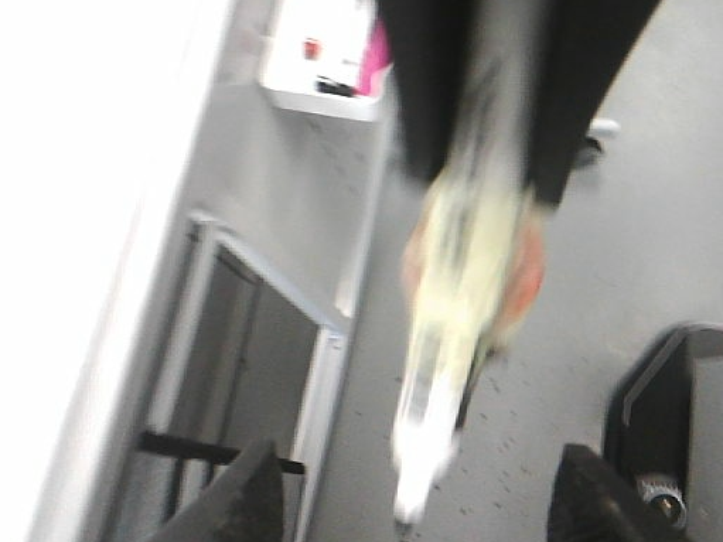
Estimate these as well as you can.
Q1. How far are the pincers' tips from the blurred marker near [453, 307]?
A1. 3.2 centimetres

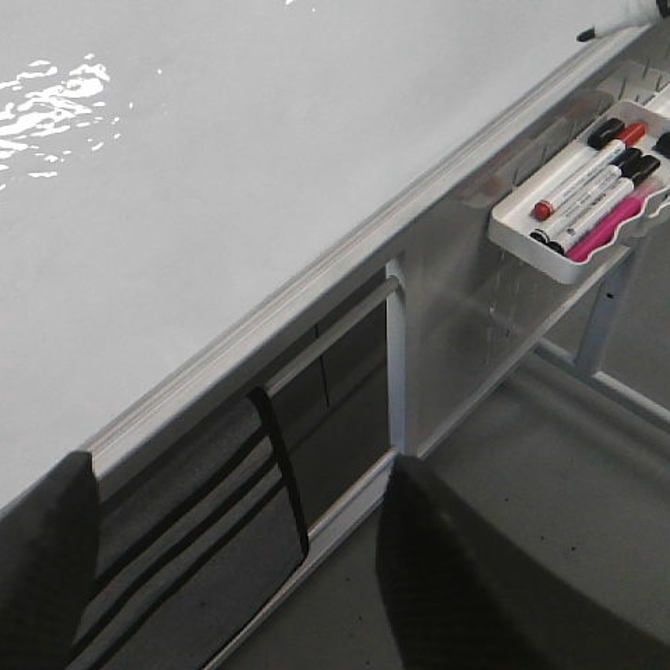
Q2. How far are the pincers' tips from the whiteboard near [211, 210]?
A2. 24.1 centimetres

